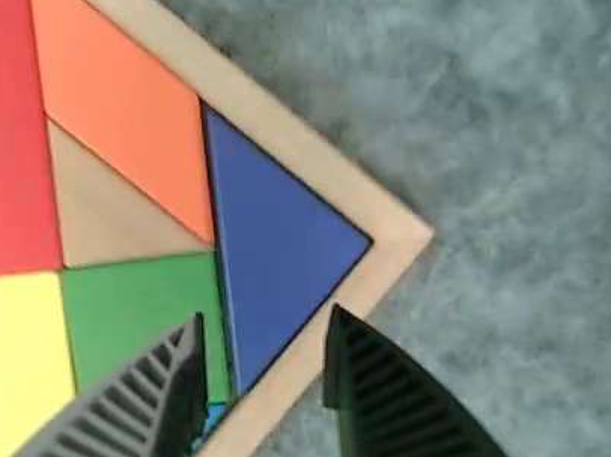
depth of the tray at <235, 107>
I need it in cm. No need to be exact.
14 cm
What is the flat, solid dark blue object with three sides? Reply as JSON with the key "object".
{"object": "triangular puzzle piece"}
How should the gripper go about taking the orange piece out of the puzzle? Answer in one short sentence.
Lift it gently by an exposed edge, since it fits snugly against its neighbours.
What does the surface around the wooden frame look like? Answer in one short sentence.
It is a mottled grey-green surface.
